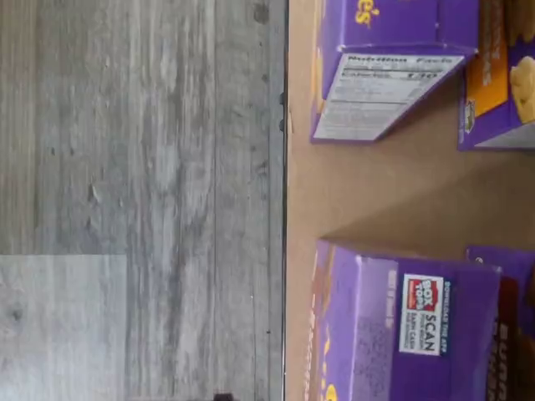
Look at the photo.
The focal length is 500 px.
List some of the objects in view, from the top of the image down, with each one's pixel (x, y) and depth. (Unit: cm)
- purple snack box: [373, 61], 17.7 cm
- purple snack box: [497, 109], 29.4 cm
- purple snack box: [517, 265], 27.7 cm
- purple snack box: [382, 329], 16.1 cm

